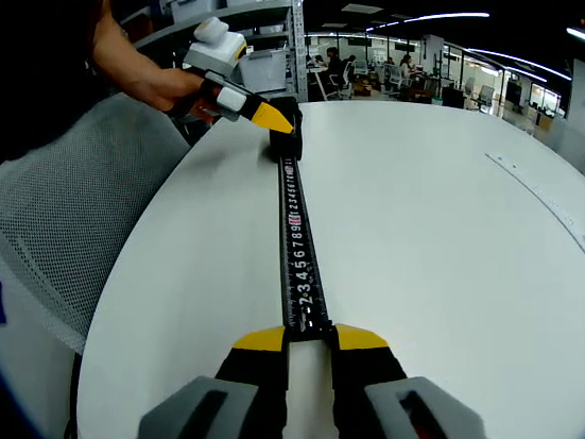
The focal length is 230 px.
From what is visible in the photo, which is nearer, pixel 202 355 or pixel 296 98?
pixel 202 355

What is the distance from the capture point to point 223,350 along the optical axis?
121 mm

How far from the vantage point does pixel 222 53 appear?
221mm

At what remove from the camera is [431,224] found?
0.597 ft

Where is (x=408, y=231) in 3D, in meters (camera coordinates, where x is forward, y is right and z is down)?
(0.180, 0.102, 0.010)

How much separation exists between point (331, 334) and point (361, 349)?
0.105 ft

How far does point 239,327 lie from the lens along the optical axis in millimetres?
133

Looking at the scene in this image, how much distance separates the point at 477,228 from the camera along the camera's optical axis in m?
0.169

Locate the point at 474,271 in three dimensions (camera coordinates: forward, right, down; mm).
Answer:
(134, 146, 43)

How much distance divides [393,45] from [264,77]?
5705 millimetres

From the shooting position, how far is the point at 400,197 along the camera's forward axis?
220 millimetres

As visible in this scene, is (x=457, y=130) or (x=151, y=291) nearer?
(x=151, y=291)

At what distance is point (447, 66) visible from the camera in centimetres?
357.9

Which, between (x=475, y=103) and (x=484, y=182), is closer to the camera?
(x=484, y=182)

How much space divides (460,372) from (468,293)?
0.063 meters

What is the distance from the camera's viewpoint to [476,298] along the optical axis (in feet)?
0.384

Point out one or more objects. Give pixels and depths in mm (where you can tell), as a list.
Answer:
- blade (296,246): 170 mm
- mesh chair (66,224)
- case (286,141): 289 mm
- power strip (548,205)

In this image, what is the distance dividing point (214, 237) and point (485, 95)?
6.186 m
